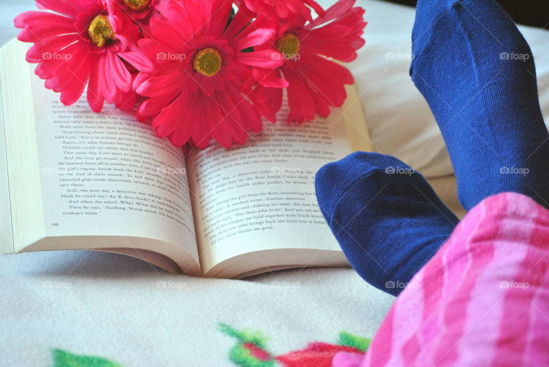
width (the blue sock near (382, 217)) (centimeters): 8.5
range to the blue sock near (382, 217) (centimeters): 70.4
